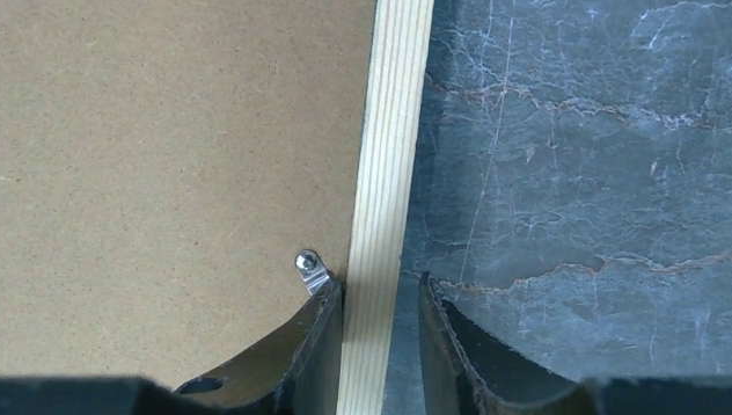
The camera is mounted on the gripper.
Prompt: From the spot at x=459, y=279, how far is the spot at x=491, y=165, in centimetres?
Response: 3.8cm

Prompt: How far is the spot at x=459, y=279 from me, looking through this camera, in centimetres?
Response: 16.1cm

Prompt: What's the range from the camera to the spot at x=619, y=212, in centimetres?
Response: 15.6cm

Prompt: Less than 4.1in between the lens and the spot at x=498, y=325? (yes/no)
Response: no

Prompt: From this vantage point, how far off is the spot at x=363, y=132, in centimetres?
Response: 14.6cm

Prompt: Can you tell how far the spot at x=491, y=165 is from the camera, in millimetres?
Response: 156mm

